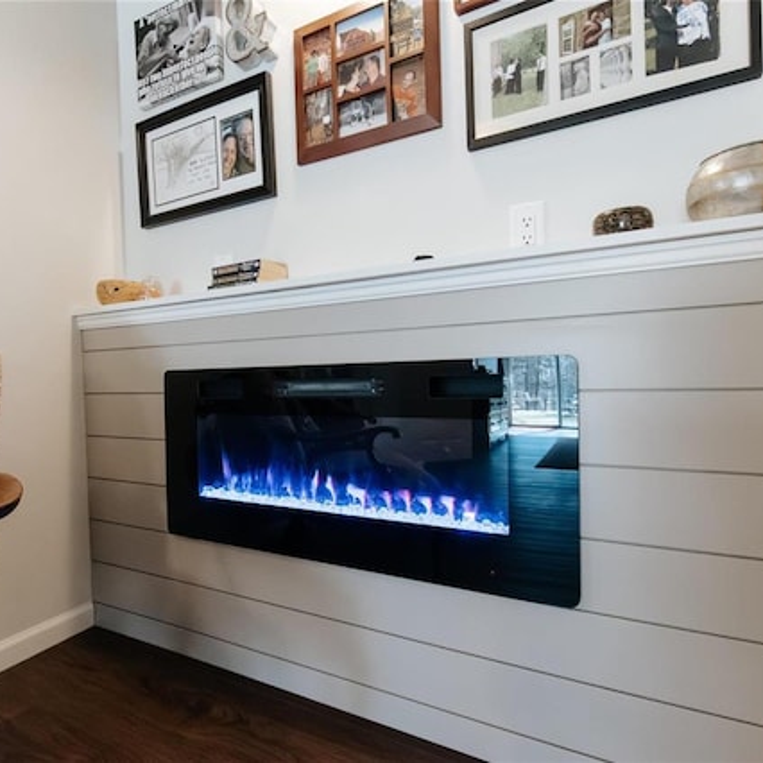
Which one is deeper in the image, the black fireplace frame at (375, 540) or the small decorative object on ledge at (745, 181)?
the black fireplace frame
